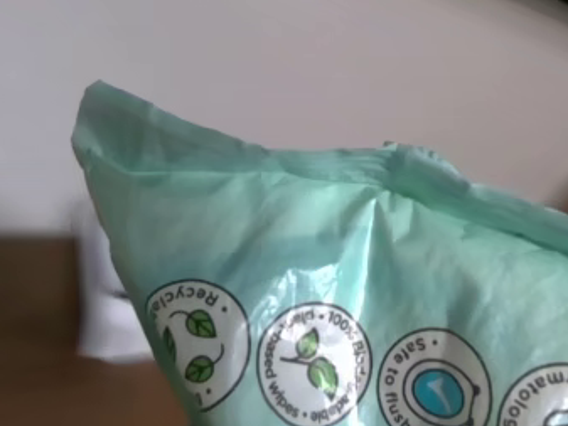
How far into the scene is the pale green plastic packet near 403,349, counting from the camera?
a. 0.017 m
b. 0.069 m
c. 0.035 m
b
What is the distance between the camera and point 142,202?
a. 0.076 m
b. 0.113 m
a
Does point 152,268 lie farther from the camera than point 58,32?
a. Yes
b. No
b
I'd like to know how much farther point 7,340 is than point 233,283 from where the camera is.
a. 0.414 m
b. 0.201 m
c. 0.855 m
a
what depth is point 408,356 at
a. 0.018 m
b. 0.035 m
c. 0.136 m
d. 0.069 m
d
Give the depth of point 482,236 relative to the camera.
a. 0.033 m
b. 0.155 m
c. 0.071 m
c
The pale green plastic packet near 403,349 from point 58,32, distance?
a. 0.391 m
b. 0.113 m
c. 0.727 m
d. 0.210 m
a
